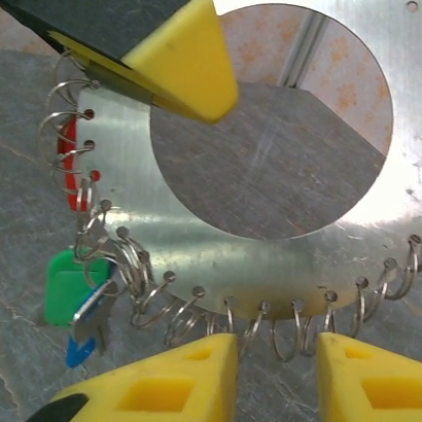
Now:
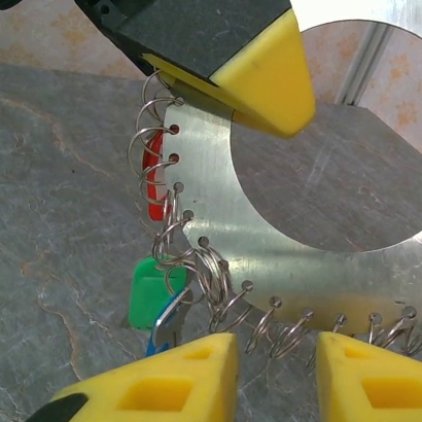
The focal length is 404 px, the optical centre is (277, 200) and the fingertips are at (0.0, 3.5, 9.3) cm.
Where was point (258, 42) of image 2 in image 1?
[173, 23]
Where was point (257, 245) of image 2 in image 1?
[179, 235]
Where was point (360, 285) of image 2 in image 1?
[283, 272]
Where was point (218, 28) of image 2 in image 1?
[129, 6]
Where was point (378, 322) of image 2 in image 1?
[300, 307]
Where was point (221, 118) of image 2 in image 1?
[140, 103]
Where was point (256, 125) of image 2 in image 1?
[178, 109]
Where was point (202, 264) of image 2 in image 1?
[121, 255]
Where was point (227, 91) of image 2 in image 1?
[142, 74]
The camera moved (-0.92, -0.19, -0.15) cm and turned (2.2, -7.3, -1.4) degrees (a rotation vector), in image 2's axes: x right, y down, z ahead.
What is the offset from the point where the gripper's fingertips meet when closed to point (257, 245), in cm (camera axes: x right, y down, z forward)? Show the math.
Same point in image 1: (179, 235)
Lens distortion: small
Corrected for the turn = (179, 235) rotated by (-2.2, 7.3, 1.4) degrees = (231, 248)
Shift in x = 231 - 257 = -26 px
Pixels from centre = 231 - 277 = -46 px
Depth = (focal length · move right - pixels from centre · move ahead) / shift = (404 · (-0.92) - (-46) · (-0.15)) / (-26) = (-371.68 - 6.9) / (-26) = -378.58 / (-26) = 14.6 cm
Right of the camera = (x - centre x) · depth / focal length = (257 - 277) · 14.6 / 404 = -0.7 cm
Down from the camera = (y - centre y) · depth / focal length = (245 - 200) · 14.6 / 404 = 1.6 cm
From the fingertips = (right, down, depth) - fingertips = (-0.7, 1.6, 14.6) - (0.0, 3.5, 9.3) = (-0.7, -1.9, 5.3) cm
Is that point where the fingertips would close? no
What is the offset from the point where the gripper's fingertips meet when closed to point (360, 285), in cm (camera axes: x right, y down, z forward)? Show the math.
Same point in image 1: (283, 272)
Lens distortion: small
Corrected for the turn = (283, 272) rotated by (-2.2, 7.3, 1.4) degrees = (333, 290)
Shift in x = 333 - 360 = -27 px
Pixels from centre = 333 - 277 = 56 px
Depth = (focal length · move right - pixels from centre · move ahead) / shift = (404 · (-0.92) - 56 · (-0.15)) / (-27) = (-371.68 - (-8.4)) / (-27) = -363.28 / (-27) = 13.5 cm
Right of the camera = (x - centre x) · depth / focal length = (360 - 277) · 13.5 / 404 = 2.8 cm
Down from the camera = (y - centre y) · depth / focal length = (285 - 200) · 13.5 / 404 = 2.8 cm
From the fingertips = (right, down, depth) - fingertips = (2.8, 2.8, 13.5) - (0.0, 3.5, 9.3) = (2.8, -0.7, 4.2) cm
Is that point where the fingertips would close? no
